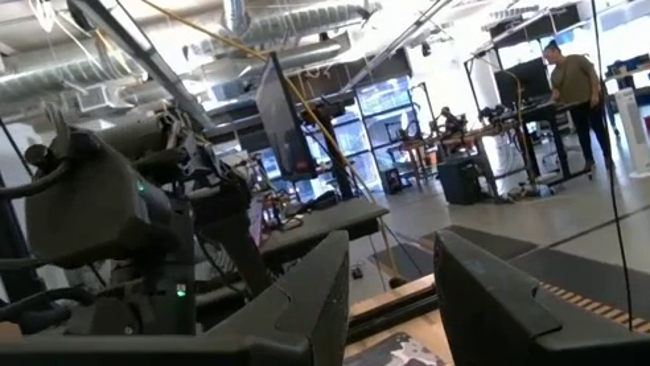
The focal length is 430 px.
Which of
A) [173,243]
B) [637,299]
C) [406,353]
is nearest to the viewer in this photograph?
[173,243]

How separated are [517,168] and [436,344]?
14.591 ft

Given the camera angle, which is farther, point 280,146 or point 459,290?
point 280,146

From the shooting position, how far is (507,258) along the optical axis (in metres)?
2.998

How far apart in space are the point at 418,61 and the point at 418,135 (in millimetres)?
952

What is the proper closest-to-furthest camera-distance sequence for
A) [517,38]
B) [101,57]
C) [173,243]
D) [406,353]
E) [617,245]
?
[173,243] < [406,353] < [617,245] < [101,57] < [517,38]

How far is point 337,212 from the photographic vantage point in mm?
1411

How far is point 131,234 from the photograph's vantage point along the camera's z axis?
0.263m

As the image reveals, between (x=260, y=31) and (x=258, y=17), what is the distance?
0.454 ft

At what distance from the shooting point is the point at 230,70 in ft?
17.019

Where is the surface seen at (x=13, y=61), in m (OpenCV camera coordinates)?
(-2.820, -1.109, 4.043)

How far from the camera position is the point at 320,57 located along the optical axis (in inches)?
210.70

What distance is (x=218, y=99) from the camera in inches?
214.82

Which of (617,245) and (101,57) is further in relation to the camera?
(101,57)

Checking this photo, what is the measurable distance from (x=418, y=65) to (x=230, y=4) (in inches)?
99.93

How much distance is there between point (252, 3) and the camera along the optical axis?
14.319 feet

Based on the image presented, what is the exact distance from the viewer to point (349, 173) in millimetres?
1703

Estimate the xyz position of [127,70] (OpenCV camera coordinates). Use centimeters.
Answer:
(-196.4, -112.5, 438.0)

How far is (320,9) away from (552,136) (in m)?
2.779

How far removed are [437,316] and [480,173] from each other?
430.6 cm

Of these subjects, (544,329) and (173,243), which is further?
(173,243)

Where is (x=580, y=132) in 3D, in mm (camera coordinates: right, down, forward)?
(2623, -514, 4175)

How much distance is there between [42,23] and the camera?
3.640 m
